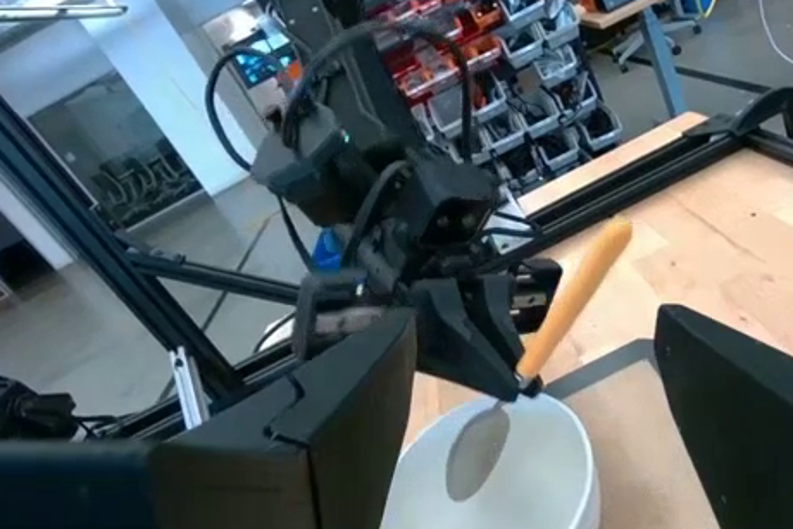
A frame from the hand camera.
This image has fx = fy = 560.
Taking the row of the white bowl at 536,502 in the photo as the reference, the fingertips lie above it.
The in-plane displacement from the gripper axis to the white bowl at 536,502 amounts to 3 centimeters to the right and 26 centimeters down.
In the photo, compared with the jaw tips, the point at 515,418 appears lower.
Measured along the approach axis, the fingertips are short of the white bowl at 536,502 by 21 centimeters.
